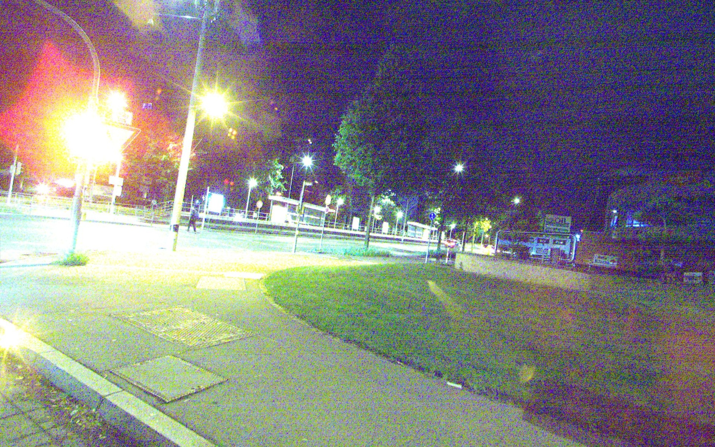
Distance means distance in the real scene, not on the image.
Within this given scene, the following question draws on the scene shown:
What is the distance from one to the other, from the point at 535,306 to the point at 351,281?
3624 mm

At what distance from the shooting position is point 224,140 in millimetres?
71854

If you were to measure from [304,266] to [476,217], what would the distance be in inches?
1307

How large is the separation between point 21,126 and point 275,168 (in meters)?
29.6

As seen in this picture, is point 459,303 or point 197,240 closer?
point 459,303

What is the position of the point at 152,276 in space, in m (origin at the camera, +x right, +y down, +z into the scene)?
(-4.38, 0.88, 7.80)

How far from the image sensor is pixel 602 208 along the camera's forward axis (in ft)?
187

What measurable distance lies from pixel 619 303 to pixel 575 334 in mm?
2094

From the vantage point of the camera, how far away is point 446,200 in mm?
37619

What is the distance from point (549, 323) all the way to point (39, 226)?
20132mm

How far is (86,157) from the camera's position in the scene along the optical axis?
8.36m

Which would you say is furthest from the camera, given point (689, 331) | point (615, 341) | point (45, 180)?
point (45, 180)

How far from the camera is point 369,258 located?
21369 millimetres

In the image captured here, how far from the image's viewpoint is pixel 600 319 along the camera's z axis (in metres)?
5.57

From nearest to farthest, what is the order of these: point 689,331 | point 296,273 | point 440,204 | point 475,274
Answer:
point 689,331 < point 475,274 < point 296,273 < point 440,204

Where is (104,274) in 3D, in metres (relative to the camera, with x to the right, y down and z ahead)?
(-5.20, 0.80, 7.50)

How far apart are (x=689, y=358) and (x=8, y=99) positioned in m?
57.3

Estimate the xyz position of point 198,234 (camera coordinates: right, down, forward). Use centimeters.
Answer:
(-1058, 4, 2423)

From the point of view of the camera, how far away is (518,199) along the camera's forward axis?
58.1 metres

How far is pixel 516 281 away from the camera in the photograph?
277 inches

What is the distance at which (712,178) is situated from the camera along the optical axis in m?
38.9

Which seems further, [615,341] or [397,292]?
[397,292]
